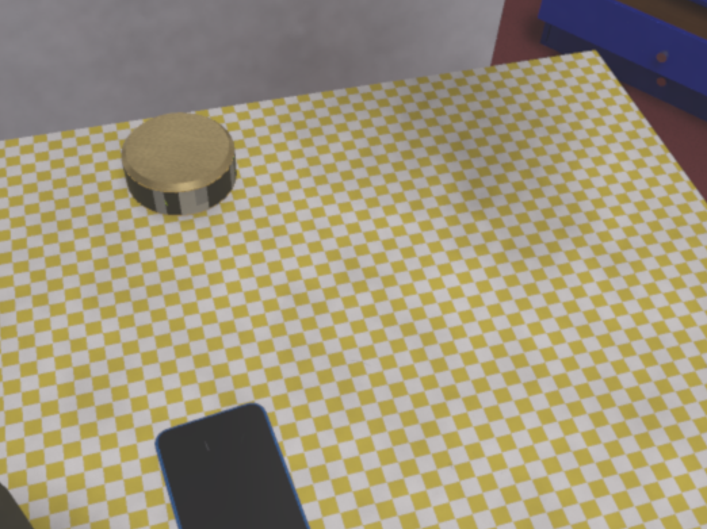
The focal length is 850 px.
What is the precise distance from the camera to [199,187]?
624 millimetres

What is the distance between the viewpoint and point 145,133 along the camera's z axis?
65.0 cm

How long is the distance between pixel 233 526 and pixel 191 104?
0.606 metres

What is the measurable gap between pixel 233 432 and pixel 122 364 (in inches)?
3.71

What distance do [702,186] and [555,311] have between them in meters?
1.603

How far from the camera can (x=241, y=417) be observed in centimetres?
53.4

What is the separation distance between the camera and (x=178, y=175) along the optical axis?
62.4cm

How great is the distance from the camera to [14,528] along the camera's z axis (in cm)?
25.2

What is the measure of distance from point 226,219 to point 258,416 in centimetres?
17.5

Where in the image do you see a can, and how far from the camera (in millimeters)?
[179,164], 631 millimeters

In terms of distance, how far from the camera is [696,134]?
215.0 cm

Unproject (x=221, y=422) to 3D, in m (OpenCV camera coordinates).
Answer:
(-0.083, 0.099, 0.531)

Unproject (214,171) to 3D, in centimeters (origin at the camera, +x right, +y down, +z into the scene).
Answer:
(-10.3, -6.9, 62.9)

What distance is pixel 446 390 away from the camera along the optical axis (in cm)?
56.3

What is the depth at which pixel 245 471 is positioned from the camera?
51.1cm
